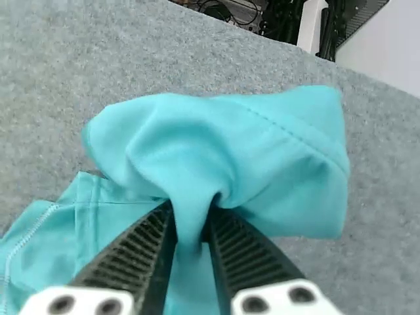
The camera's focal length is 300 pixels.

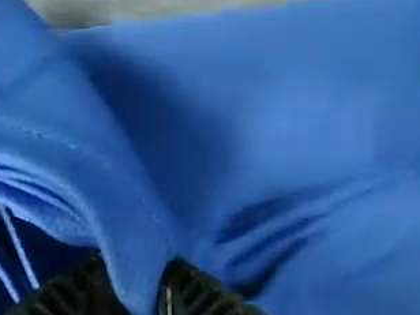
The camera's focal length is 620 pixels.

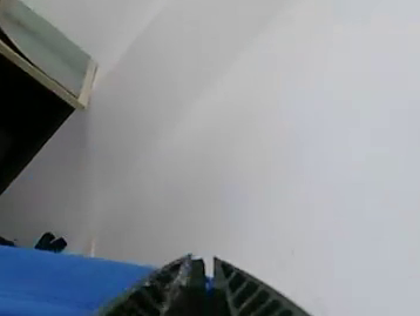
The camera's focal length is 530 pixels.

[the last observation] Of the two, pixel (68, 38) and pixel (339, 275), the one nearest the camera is pixel (339, 275).
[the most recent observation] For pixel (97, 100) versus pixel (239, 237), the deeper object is pixel (97, 100).
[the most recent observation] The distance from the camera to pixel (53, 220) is 145.6 cm.
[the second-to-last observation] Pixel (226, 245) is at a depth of 17.9 cm.
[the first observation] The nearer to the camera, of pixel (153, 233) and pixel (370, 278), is pixel (153, 233).
